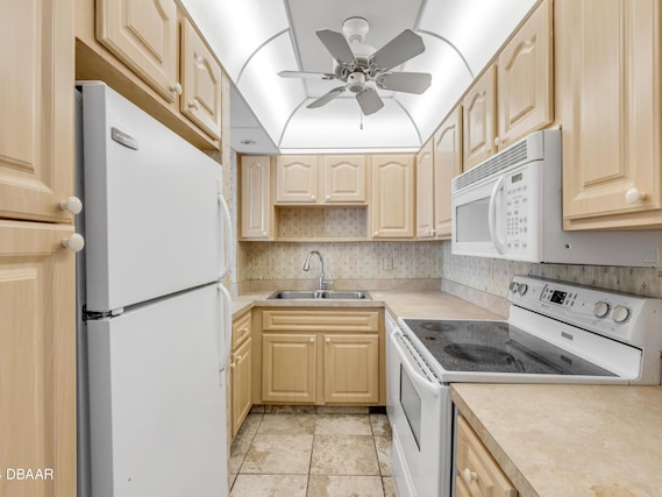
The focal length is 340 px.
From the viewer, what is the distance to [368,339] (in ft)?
8.65

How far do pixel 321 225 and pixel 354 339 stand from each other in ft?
3.99

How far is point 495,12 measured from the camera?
1.55 m

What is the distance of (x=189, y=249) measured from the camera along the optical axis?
1.13 m

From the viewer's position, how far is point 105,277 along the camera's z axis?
731 millimetres

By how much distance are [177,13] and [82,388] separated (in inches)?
50.1

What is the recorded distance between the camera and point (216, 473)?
1.35 meters

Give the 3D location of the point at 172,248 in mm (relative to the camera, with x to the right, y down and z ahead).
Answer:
(-479, 0, 1018)

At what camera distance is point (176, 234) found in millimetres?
1041

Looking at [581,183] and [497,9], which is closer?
[581,183]

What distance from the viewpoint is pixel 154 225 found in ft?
2.99

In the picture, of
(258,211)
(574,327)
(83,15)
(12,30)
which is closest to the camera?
(12,30)

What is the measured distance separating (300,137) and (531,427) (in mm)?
2758

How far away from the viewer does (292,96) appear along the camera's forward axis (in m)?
2.73

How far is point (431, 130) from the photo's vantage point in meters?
2.70

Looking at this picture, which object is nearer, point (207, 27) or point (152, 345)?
point (152, 345)

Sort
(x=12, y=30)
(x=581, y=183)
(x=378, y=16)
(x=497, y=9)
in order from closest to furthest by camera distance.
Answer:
1. (x=12, y=30)
2. (x=581, y=183)
3. (x=497, y=9)
4. (x=378, y=16)

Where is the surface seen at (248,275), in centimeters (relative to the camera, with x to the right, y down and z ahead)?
(-81, 26, 331)

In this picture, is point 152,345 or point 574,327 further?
point 574,327

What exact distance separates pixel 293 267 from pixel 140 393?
8.28ft

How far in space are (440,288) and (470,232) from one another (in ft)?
5.55

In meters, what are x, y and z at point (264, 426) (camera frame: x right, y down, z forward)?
(-0.49, 1.31, 2.48)

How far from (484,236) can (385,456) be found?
1.53 m
